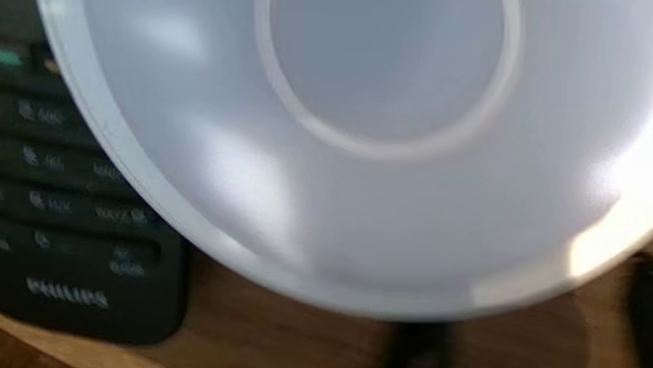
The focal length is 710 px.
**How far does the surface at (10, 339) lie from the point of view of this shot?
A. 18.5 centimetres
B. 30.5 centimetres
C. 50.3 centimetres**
A

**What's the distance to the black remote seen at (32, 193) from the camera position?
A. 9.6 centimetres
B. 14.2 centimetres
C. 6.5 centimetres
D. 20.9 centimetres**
B

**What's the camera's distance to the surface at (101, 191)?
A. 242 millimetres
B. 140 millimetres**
B

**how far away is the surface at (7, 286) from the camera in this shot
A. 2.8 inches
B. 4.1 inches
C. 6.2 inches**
C

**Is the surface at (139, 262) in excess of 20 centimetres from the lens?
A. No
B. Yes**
A

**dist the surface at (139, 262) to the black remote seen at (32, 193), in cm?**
2.3 centimetres

